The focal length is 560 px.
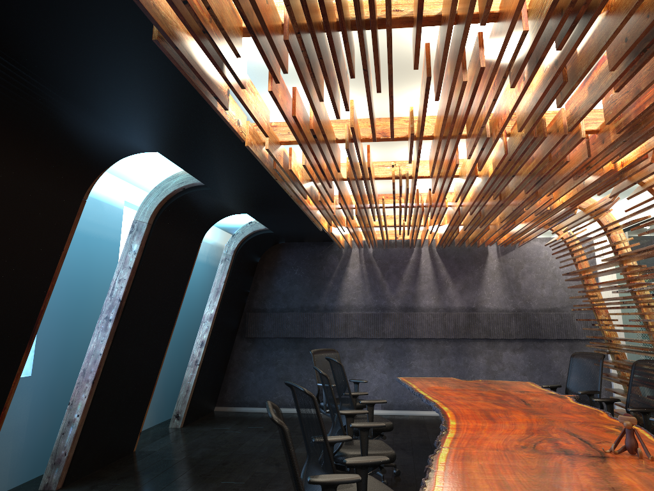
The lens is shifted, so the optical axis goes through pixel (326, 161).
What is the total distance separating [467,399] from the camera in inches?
234

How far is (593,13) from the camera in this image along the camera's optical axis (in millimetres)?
2443

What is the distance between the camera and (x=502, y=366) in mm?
9883

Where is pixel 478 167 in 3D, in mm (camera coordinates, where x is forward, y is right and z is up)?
(4997, 1348, -57)

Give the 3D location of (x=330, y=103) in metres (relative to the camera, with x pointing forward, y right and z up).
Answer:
(5.20, 0.03, 0.53)

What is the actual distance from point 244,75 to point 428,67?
40.6 inches

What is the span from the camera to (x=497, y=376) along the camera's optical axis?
9.85m

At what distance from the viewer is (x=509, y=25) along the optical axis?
253cm

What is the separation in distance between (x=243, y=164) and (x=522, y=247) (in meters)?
6.93

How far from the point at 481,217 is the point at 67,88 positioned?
5565mm

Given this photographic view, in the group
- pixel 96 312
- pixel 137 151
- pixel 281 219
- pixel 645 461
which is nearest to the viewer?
pixel 645 461

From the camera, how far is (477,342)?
10034 millimetres

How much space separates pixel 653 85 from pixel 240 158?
3.25m

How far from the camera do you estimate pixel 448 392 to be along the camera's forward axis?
6.45 m

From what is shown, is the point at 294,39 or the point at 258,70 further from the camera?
the point at 258,70

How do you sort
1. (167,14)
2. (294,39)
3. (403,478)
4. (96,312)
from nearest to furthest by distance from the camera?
(167,14), (294,39), (403,478), (96,312)

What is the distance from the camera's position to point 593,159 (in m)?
4.67

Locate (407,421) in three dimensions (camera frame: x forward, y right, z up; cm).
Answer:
(922, 132, -428)

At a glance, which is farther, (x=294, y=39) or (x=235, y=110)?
(x=235, y=110)

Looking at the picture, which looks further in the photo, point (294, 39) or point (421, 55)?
point (421, 55)

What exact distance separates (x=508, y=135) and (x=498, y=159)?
0.77ft

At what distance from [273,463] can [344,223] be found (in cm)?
333

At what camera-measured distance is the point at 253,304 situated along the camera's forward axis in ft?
35.1
